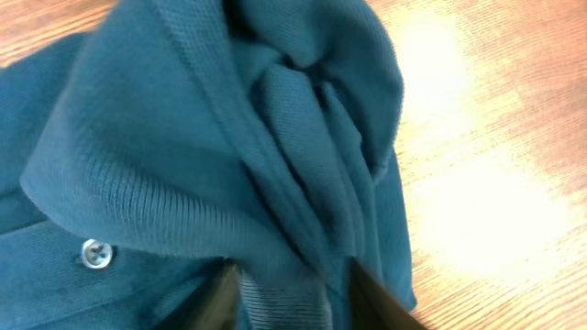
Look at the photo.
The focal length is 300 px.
Q1. What is the distance between the spot at pixel (527, 289) and the spot at pixel (480, 148), measured point to point? Use cm.
A1. 13.8 centimetres.

Q2. What is the distance between the spot at pixel (376, 62) and the spot at pixel (360, 223), measured point to point? Use cm.
A2. 7.8 centimetres.

Q3. What is the distance between the spot at pixel (110, 209) and the spot at pixel (239, 126), measured point to point? Use cm.
A3. 5.2 centimetres.

